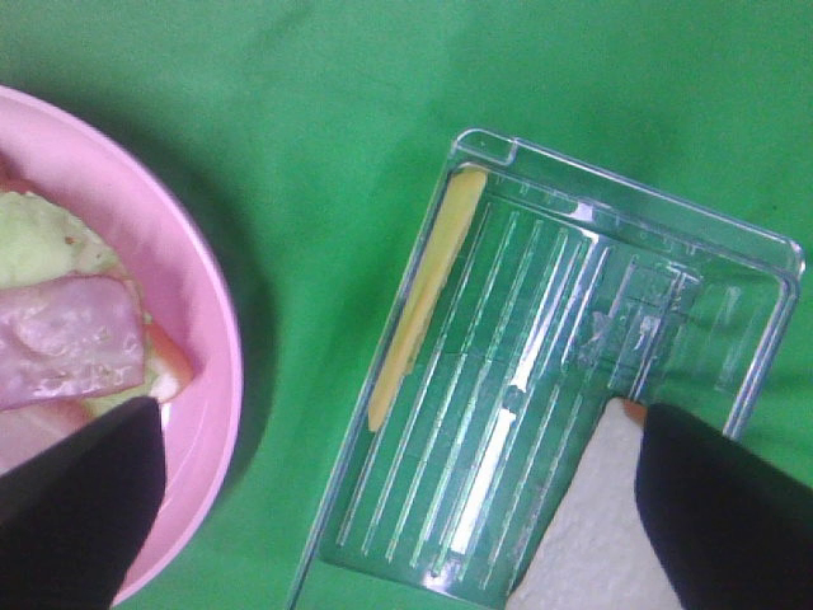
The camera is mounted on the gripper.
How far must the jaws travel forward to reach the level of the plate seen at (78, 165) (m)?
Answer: 0.132 meters
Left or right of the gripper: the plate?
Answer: left
